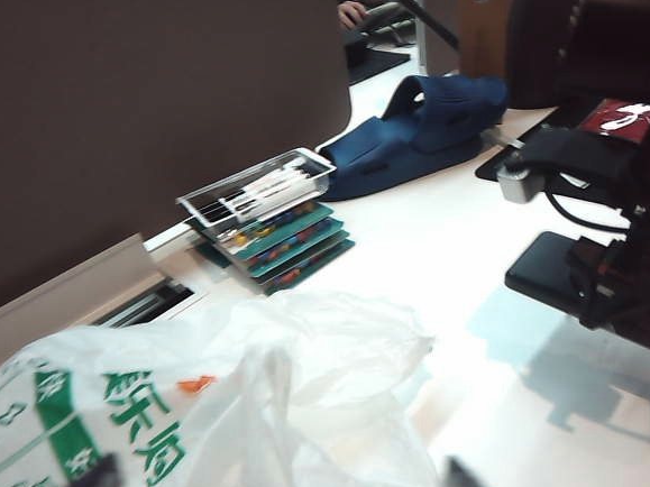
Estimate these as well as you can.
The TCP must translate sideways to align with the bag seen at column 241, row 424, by 3.0 centimetres to the left.
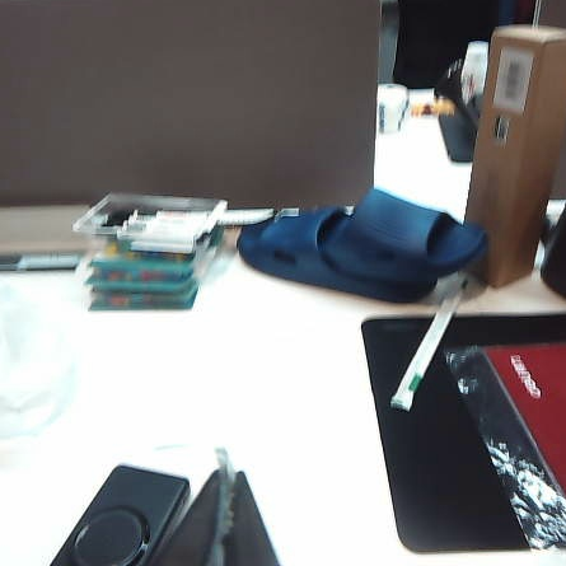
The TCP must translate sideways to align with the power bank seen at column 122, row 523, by 11.4 centimetres to the left.
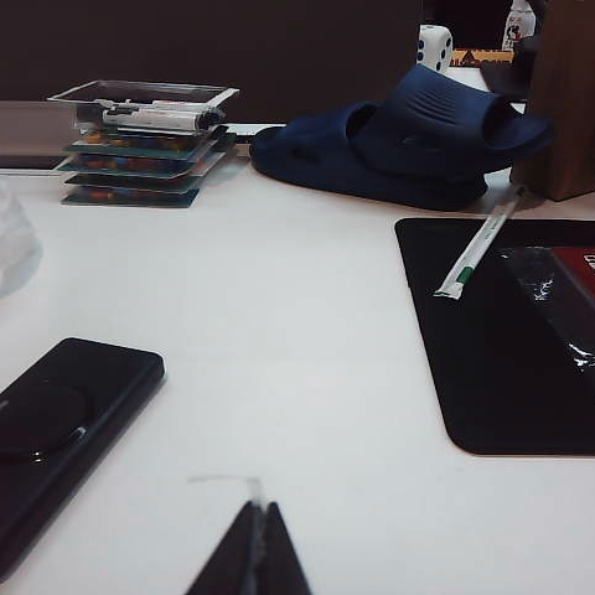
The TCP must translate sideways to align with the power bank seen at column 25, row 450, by 12.8 centimetres to the left.
